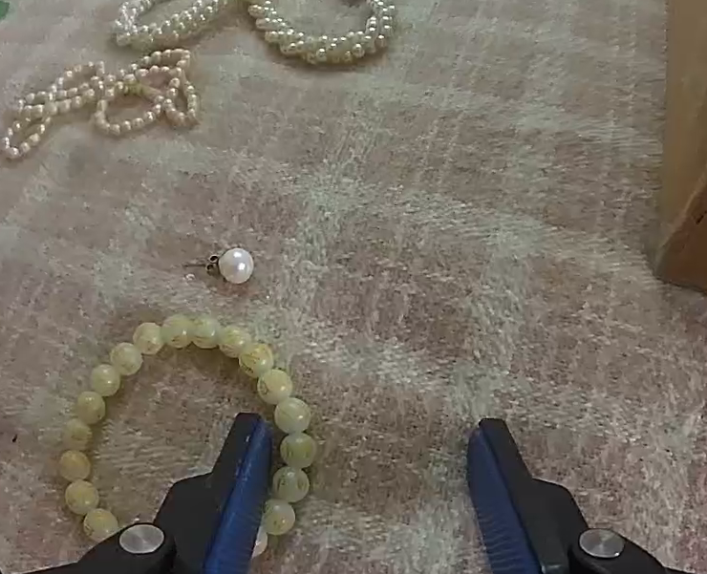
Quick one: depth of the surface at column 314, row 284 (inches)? 5.5 inches
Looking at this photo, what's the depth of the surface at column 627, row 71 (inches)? 6.5 inches
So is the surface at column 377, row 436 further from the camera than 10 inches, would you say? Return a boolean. false
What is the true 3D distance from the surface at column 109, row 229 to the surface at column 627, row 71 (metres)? 0.165 metres
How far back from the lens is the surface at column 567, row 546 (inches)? 3.1 inches
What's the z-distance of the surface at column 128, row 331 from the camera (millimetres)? 138 millimetres
